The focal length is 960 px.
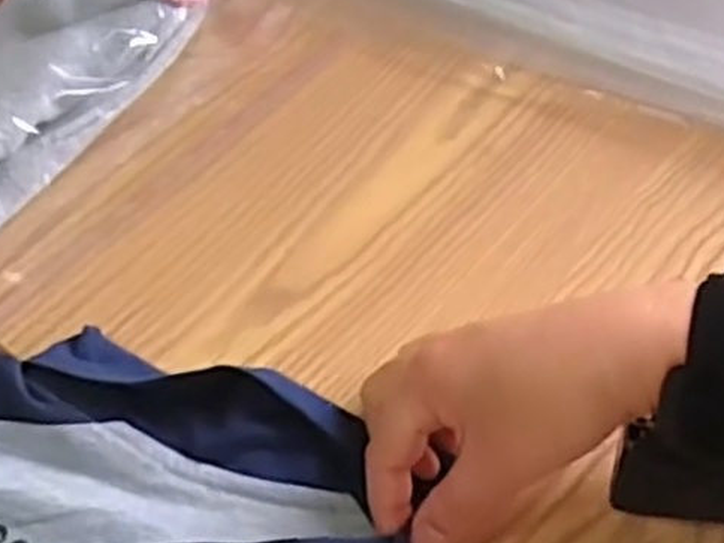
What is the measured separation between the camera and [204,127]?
1.769ft

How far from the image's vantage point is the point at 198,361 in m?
0.441

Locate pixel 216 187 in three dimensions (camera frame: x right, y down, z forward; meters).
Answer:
(-0.072, -0.044, 0.508)

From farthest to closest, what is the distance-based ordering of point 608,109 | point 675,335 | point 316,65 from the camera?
point 316,65
point 608,109
point 675,335

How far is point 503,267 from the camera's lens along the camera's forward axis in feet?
1.478

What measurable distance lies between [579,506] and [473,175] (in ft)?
0.585

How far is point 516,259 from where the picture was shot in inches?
17.76

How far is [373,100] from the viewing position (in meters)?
0.525

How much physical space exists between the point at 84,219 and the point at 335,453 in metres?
0.196

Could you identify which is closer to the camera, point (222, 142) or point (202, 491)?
point (202, 491)

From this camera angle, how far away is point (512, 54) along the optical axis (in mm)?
524

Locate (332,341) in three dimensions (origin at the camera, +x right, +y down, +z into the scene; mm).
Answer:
(-11, 30, 439)

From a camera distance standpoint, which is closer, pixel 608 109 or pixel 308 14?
pixel 608 109

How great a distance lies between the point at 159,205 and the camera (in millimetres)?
505

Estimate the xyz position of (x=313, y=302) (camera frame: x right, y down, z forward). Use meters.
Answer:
(-0.020, 0.013, 0.453)

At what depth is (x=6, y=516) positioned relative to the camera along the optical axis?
412 mm

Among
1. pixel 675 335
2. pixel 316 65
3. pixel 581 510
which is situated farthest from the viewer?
pixel 316 65

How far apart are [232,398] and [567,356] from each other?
158mm

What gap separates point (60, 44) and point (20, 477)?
22.6 cm

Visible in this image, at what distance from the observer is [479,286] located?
1.465 ft

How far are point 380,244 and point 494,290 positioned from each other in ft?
0.198

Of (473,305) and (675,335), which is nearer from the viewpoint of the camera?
(675,335)

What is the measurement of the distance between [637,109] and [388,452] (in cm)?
24.1
